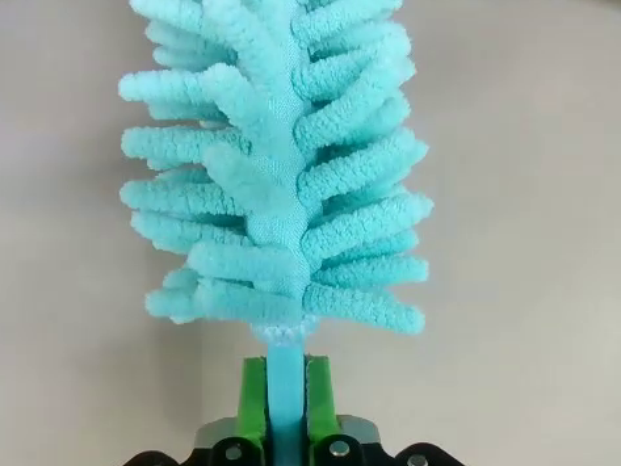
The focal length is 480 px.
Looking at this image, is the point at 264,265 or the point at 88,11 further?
the point at 88,11

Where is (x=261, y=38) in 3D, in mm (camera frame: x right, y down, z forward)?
(-11, -45, 103)

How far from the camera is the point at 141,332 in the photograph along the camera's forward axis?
221 mm

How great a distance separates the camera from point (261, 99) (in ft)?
0.352

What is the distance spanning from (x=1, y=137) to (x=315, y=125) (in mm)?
169

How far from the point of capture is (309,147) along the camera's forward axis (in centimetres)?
11.5

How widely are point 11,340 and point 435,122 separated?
259 millimetres

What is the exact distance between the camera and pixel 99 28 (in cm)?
20.1

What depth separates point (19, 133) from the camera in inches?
7.65

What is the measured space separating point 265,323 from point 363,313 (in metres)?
0.025

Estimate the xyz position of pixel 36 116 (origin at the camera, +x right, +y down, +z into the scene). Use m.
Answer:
(-0.129, -0.058, 0.196)

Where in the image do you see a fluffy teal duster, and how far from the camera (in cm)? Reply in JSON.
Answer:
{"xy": [276, 167], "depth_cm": 11.3}

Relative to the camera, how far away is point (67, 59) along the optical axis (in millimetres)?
198

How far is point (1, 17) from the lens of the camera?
0.184m

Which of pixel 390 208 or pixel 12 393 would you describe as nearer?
pixel 390 208

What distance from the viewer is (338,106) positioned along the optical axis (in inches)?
4.38

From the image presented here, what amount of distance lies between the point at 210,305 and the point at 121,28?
16.2cm
